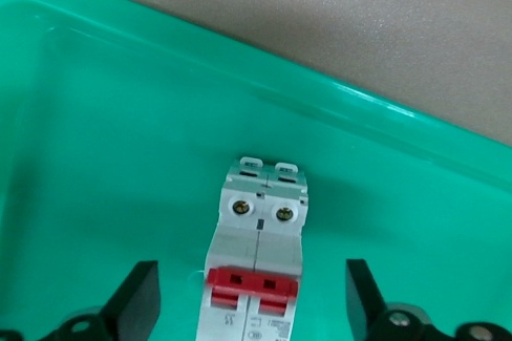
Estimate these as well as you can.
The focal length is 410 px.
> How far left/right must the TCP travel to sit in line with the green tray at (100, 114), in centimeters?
left by 7.7 cm
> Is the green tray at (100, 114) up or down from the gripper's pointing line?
up
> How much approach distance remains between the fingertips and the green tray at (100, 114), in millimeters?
44 mm
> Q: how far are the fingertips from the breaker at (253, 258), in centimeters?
2.0 cm
